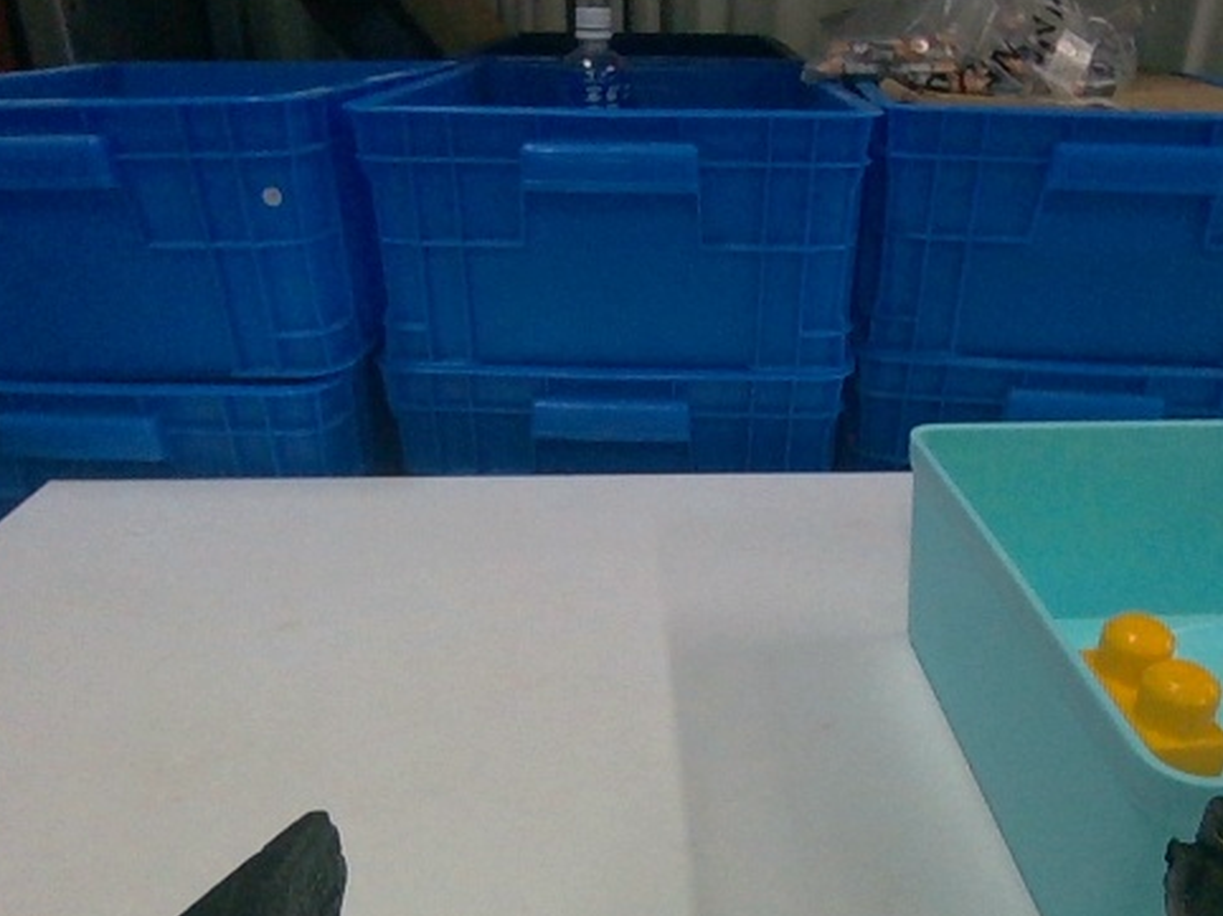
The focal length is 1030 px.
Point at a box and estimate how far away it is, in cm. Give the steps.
Position in the image: (671, 232)
Endpoints: (377, 209), (857, 218)
Size in the image = √((857 - 377)² + (218 - 209)²) = 480 px
Physical size ≈ 28.8 cm
Distance = focal length · physical size / size in the image = 1030 · 28.8 / 480 = 61.8 cm
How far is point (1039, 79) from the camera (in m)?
0.790
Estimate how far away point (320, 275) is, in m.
0.607
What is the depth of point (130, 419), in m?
0.629
